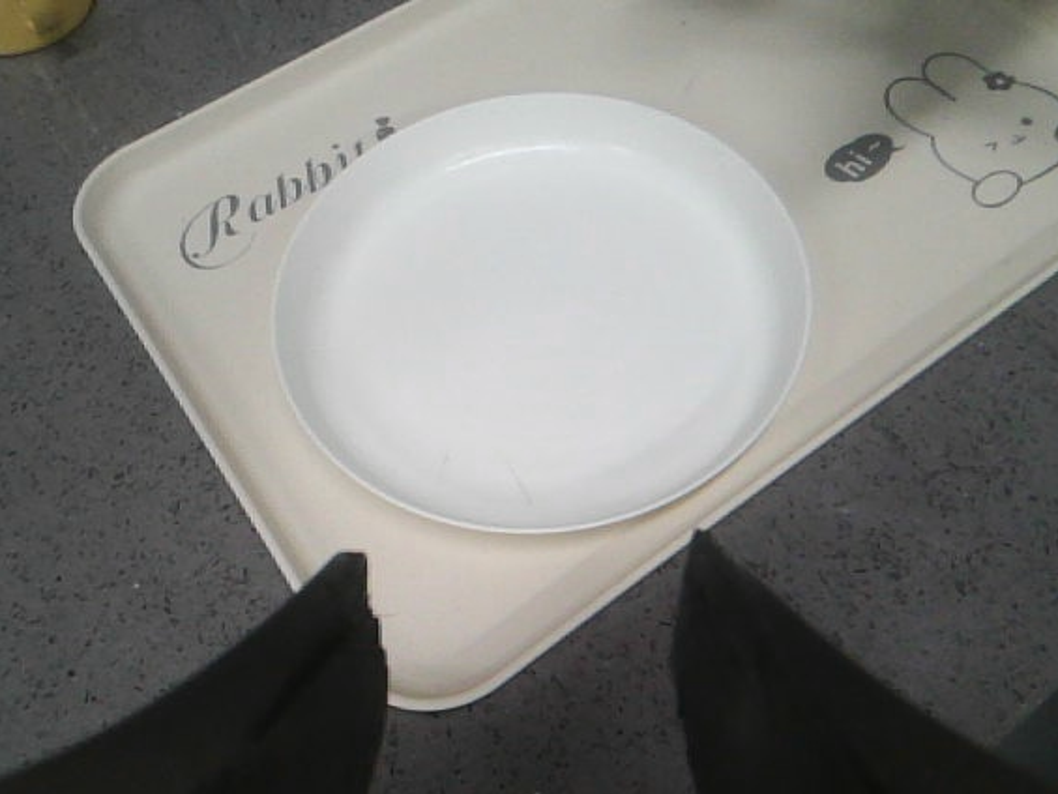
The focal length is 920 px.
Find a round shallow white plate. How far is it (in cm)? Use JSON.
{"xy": [542, 309], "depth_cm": 33.2}
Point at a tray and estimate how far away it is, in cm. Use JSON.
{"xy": [869, 107], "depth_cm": 36.7}
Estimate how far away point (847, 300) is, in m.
0.324
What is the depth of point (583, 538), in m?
0.288
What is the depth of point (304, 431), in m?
0.315
